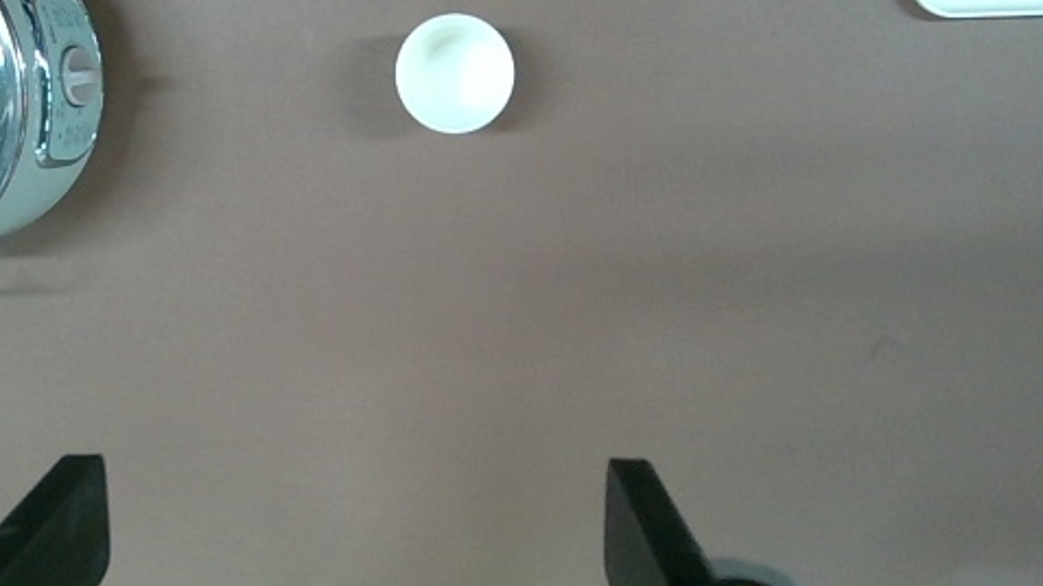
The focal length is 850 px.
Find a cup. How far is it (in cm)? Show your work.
Pixel: (453, 60)
Endpoints: (454, 14), (454, 132)
Size in pixels = 132 - 14 = 118 px
Actual size: about 7.7 cm
Distance from the camera = focal length * actual size / size in pixels = 850 * 7.7 / 118 = 55.5 cm
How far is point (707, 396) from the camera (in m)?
0.666
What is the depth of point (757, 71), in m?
0.622
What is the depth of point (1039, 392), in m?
0.651
